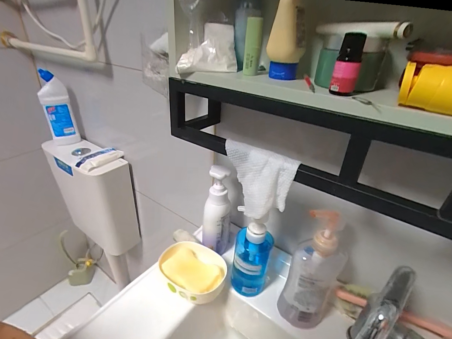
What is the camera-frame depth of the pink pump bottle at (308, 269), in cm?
41.3
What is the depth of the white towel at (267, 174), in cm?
37.1
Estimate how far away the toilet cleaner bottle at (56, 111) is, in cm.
83.7
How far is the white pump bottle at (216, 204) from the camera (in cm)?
53.3
